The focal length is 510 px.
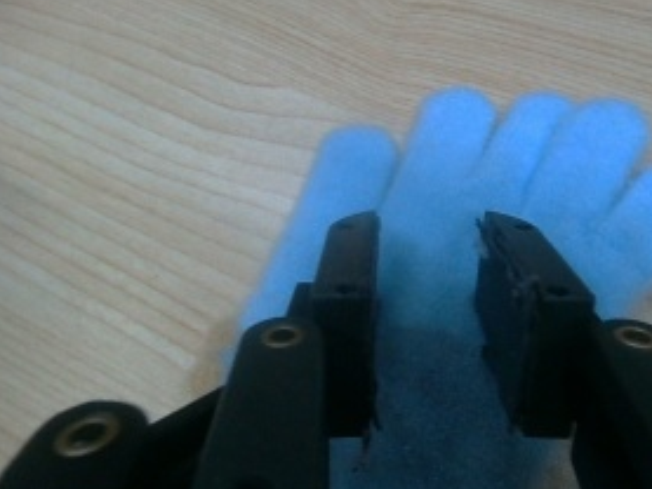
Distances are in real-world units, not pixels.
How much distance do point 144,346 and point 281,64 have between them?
90 millimetres

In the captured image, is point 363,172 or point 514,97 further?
point 514,97

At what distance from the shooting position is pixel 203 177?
5.55 inches

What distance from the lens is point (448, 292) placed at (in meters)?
0.09

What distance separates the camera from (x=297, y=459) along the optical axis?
2.02 inches

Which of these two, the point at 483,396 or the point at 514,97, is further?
the point at 514,97

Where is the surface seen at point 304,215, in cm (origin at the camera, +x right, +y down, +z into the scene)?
(-0.4, -0.6, 11.3)

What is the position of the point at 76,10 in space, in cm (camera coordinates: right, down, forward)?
(-8.6, -8.1, 18.4)

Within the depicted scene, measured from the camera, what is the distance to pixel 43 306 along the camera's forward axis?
13.1 centimetres

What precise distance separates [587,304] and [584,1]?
0.12 m

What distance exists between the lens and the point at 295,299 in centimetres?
8.2

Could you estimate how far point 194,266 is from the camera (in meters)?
0.13

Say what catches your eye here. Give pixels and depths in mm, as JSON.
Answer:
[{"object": "glove", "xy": [493, 189], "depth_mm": 100}]

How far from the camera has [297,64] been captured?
156mm

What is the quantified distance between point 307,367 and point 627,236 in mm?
66

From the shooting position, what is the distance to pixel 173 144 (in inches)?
5.84

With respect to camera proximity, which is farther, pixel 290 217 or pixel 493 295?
pixel 290 217

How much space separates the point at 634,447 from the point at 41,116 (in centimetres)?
17.3
